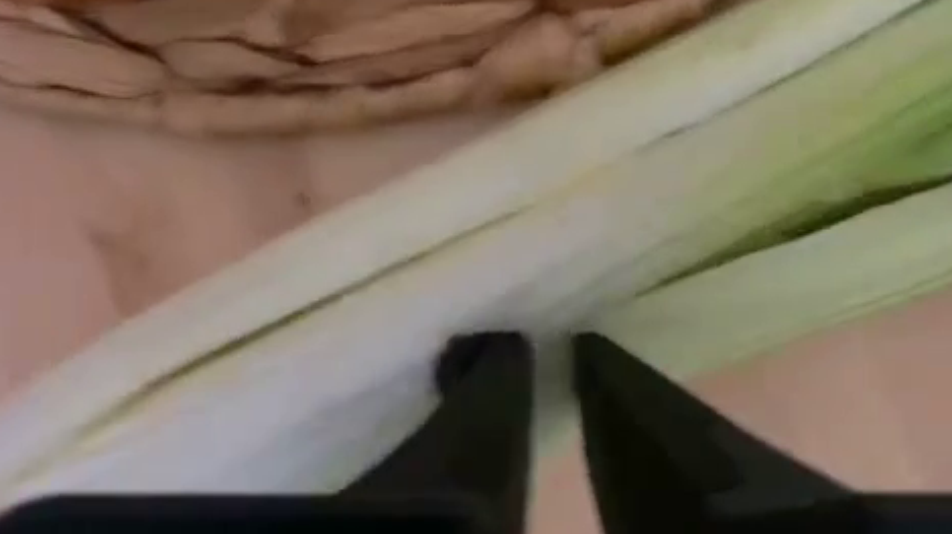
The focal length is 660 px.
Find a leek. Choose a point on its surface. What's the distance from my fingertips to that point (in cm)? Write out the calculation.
Where the fingertips would meet: at (566, 352), depth ≈ 10.9 cm
Leek: at (250, 392), depth ≈ 10.8 cm
Forward = object depth - fingertip depth = 10.8 - 10.9 = -0.1 cm
Right of the fingertips ≈ -5.2 cm
Down from the fingertips ≈ 0.7 cm
Total distance = √(forward² + right² + down²) = √((-0.1)² + (-5.2)² + 0.7²) = 5.2 cm
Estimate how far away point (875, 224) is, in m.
0.108
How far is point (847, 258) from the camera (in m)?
0.107
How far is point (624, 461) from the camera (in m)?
0.084
